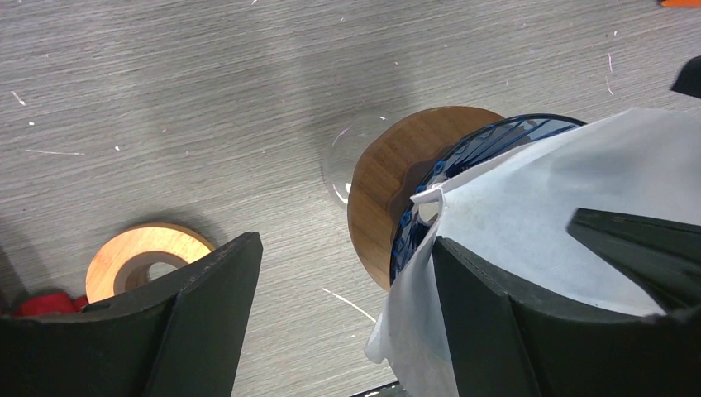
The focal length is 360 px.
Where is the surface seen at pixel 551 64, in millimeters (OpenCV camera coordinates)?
(180, -121, 316)

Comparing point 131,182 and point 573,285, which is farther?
point 131,182

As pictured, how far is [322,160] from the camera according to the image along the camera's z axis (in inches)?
11.71

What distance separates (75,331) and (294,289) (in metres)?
0.279

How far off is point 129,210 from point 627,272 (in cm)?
30.9

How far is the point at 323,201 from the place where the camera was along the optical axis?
306 millimetres

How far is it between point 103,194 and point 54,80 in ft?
0.279

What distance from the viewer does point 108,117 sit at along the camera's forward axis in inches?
10.22

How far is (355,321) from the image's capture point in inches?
13.44

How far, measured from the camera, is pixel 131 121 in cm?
26.3

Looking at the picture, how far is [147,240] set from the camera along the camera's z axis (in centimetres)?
26.3

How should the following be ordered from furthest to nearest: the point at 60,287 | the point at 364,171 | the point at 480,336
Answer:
the point at 60,287, the point at 364,171, the point at 480,336

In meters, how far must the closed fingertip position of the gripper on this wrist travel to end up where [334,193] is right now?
0.159

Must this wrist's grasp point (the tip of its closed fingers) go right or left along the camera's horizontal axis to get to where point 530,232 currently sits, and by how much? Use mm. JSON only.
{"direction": "right", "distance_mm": 62}

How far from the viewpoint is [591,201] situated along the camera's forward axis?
0.376ft

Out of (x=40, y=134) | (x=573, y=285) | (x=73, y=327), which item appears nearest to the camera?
(x=73, y=327)

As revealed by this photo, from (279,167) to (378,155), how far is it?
0.153 m

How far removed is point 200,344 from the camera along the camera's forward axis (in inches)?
3.57

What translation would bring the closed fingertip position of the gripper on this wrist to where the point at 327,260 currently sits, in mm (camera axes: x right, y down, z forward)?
(-18, 35, 171)

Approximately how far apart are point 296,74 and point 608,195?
0.228 metres

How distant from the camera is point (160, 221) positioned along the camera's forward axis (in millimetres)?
284

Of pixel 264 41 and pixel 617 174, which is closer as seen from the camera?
pixel 617 174

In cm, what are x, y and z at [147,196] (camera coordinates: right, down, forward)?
(-15.9, -0.3, 27.8)

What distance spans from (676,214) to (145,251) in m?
0.298

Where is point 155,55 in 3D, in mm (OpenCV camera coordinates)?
(-140, -105, 256)

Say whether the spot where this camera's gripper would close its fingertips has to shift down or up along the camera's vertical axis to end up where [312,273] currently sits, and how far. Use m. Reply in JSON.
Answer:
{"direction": "down", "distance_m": 0.047}
